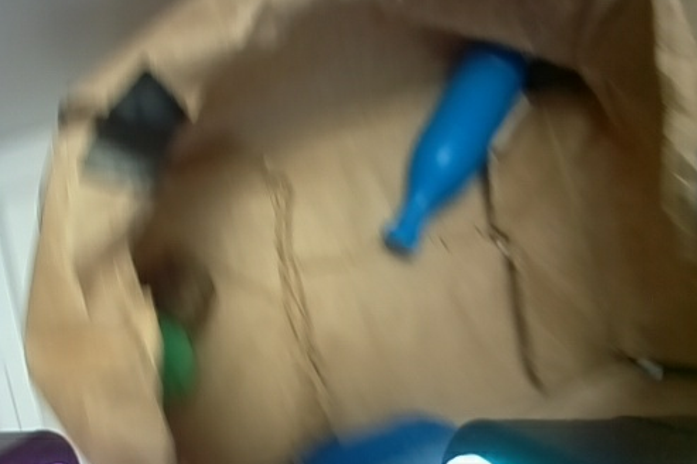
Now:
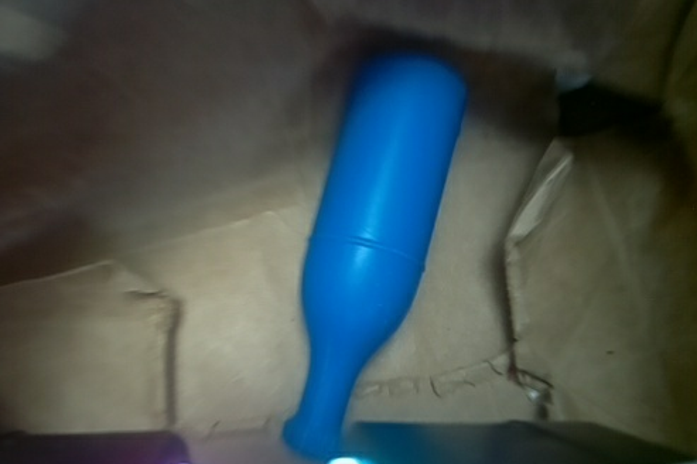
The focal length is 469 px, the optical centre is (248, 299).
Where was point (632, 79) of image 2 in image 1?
[559, 58]
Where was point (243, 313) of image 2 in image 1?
[330, 193]
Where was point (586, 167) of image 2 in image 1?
[542, 111]
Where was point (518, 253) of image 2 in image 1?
[497, 161]
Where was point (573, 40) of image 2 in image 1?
[525, 36]
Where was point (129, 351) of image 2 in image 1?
[263, 213]
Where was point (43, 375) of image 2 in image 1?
[211, 226]
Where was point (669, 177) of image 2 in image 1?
[593, 117]
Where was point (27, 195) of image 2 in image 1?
[205, 118]
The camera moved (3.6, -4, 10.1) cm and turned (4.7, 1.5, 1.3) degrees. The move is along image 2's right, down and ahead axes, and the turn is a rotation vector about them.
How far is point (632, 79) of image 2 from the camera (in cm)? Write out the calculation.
Same point in image 1: (559, 58)
Lens distortion: too large to triangulate
Estimated depth ≈ 10.4 cm
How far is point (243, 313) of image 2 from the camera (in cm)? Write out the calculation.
Same point in image 1: (330, 193)
Lens distortion: small
Without the rotation = (330, 193) rotated by (-4.7, -1.5, -1.3) degrees = (314, 231)
Shift in y = 231 - 313 = -82 px
Pixels from centre = 231 - 299 = -68 px
Depth = (focal length × move down - pixels from centre × move ahead) / shift = (469 × (-4) - (-68) × 10.1) / (-82) = (-1876 - (-686.8)) / (-82) = -1189.2 / (-82) = 14.5 cm
